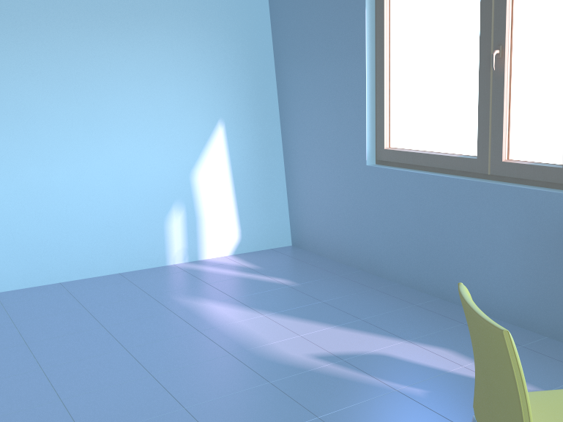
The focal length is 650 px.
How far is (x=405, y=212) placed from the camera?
3914mm

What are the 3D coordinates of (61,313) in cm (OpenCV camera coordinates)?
(-124, 57, 367)

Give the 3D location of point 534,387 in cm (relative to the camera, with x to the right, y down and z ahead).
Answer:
(102, 72, 267)

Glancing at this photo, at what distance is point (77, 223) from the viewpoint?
167 inches

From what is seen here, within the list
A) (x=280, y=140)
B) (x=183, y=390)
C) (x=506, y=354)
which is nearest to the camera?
(x=506, y=354)

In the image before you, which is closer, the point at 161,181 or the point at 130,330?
the point at 130,330

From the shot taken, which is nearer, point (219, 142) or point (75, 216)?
point (75, 216)

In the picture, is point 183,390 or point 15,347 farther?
point 15,347

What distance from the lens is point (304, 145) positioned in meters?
4.75

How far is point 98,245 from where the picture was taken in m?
4.33

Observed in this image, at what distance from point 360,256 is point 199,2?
2.14 m

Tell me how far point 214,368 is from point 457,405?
105 centimetres

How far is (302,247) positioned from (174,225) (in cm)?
100

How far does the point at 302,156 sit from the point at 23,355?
2423mm

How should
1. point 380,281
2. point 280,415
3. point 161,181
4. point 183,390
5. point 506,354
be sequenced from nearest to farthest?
point 506,354 < point 280,415 < point 183,390 < point 380,281 < point 161,181

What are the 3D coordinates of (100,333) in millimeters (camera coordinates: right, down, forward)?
(-927, 629, 3353)

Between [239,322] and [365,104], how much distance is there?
63.2 inches

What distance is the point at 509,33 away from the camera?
320cm

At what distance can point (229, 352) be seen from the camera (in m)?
3.09

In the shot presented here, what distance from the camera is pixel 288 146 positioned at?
494cm

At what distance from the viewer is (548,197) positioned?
3.06 m

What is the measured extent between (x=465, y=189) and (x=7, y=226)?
2751 mm

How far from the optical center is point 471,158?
349cm
